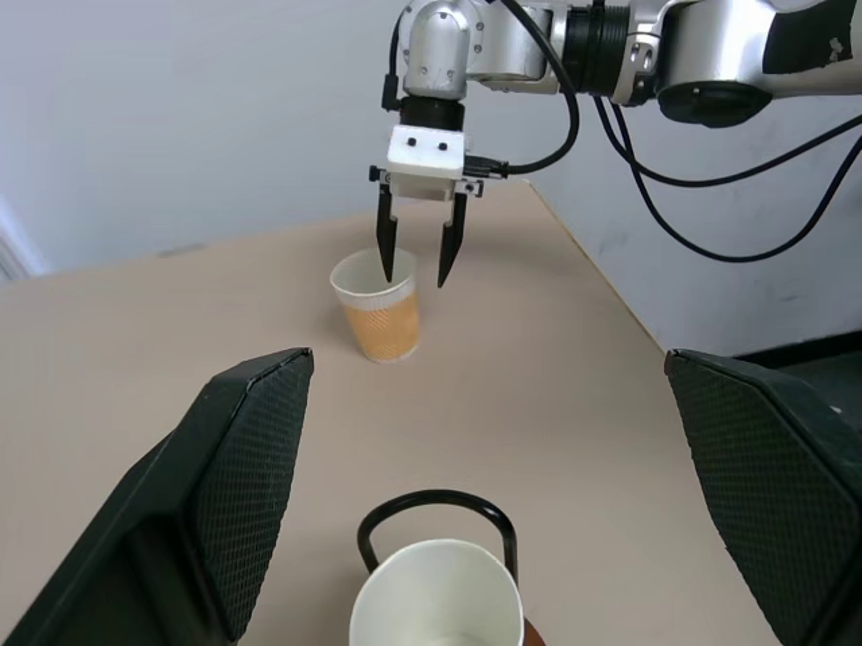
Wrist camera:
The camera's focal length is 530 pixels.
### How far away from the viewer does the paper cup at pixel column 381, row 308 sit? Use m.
That's 0.42 m.

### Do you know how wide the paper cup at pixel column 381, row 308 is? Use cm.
I'd put it at 6 cm.

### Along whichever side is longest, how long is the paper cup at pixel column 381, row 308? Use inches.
close to 4 in

